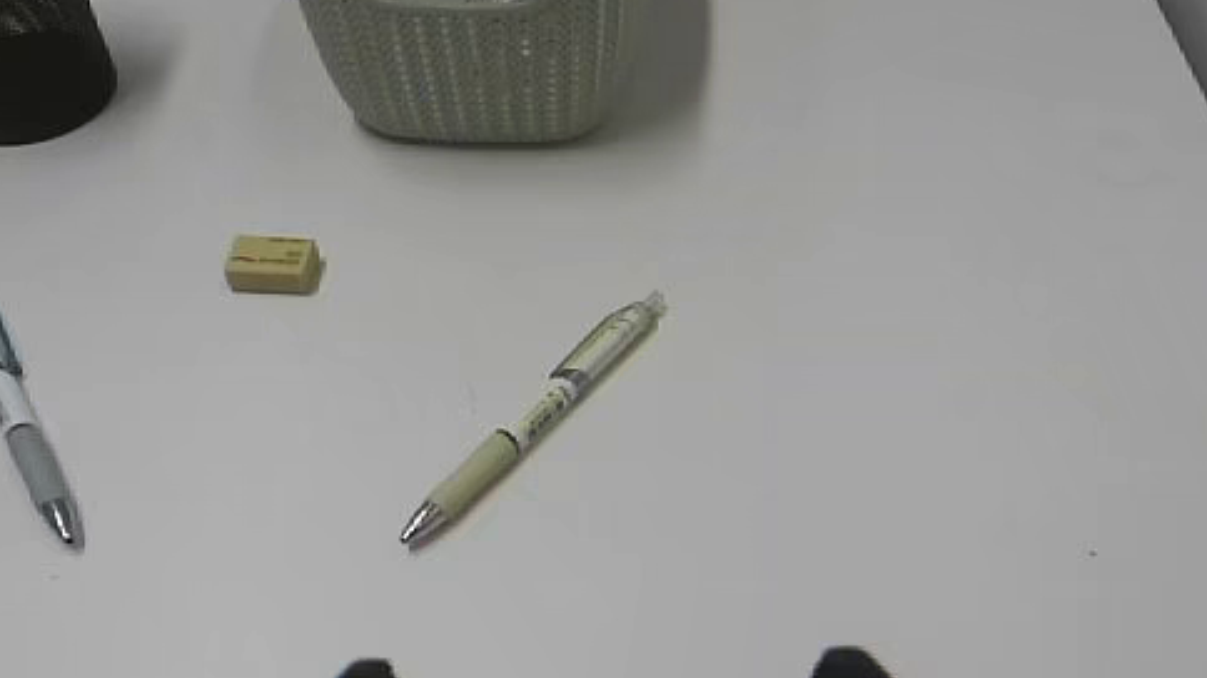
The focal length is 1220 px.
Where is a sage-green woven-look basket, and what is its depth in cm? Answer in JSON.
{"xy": [490, 51], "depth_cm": 48.7}
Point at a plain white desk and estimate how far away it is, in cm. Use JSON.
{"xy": [993, 444], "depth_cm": 43.4}
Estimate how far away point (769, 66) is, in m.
0.574
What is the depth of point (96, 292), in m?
0.483
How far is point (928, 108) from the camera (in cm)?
55.4
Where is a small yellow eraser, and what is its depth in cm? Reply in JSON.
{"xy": [275, 265], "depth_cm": 47.8}
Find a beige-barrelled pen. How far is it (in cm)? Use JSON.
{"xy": [532, 417], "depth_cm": 43.0}
